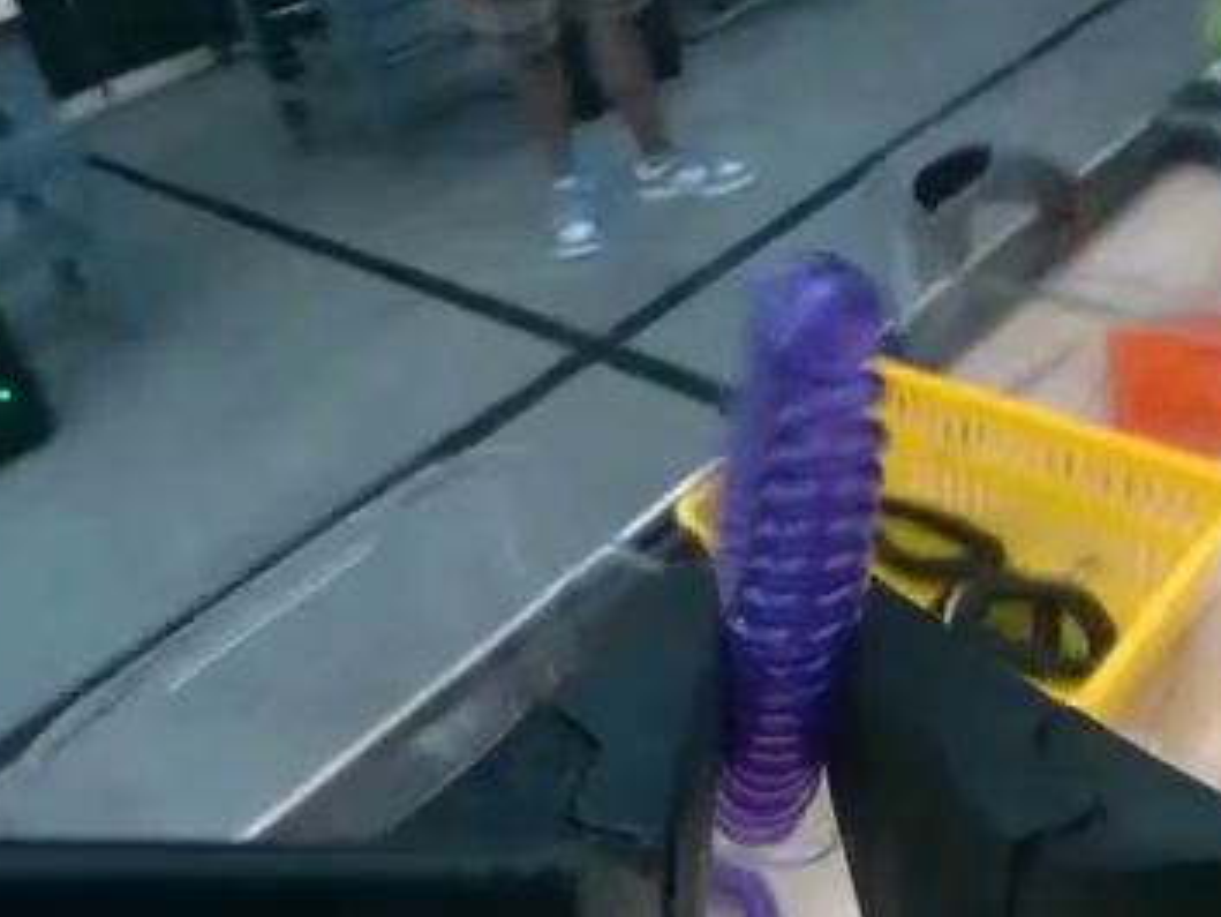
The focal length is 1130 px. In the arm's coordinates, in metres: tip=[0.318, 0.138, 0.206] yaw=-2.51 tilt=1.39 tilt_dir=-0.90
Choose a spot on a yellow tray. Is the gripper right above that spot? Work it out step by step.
Yellow tray: at (1115, 513)
Where the gripper would land: below the picture
Error right in the picture ≈ 0.103 m
Error up in the picture ≈ 0.228 m
Picture right, in the arm's axes = (cos(yaw), sin(yaw)) = (cos(-2.51), sin(-2.51)) = (-0.807, -0.590)
Picture up, in the arm's axes = (-sin(yaw), cos(yaw)) = (0.590, -0.807)
Move = error right × picture right + error up × picture up = 0.103 × (-0.807, -0.590) + 0.228 × (0.590, -0.807) = (0.051, -0.245) m
Goal = tip + move = (0.318, 0.138) + (0.051, -0.245) = (0.369, -0.107) m
Length of the move = √(0.051² + (-0.245)²) = 0.250 m
Lined up (within 0.02 m)? 0.250 ≥ 0.02, so no
